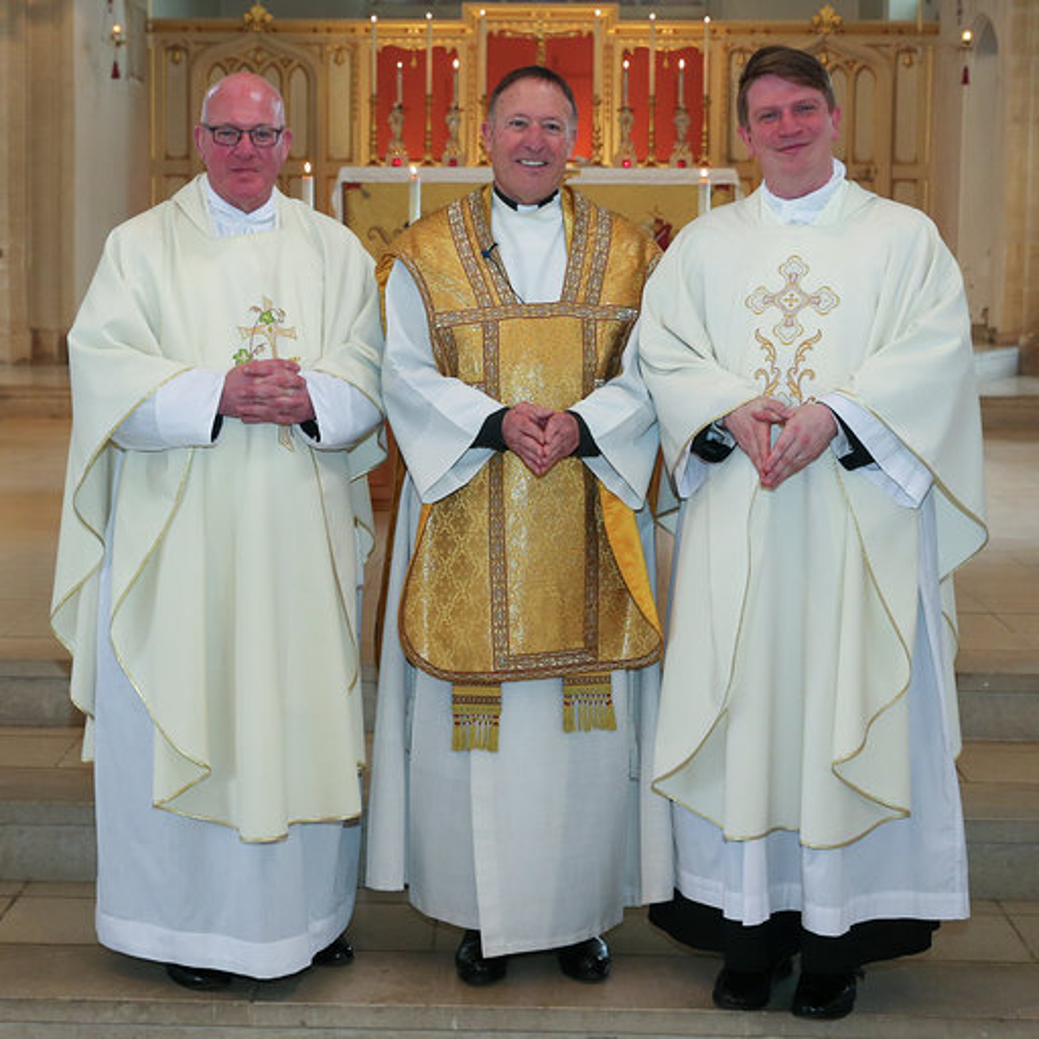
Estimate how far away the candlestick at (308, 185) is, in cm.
571.3
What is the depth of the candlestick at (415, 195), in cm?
595.7
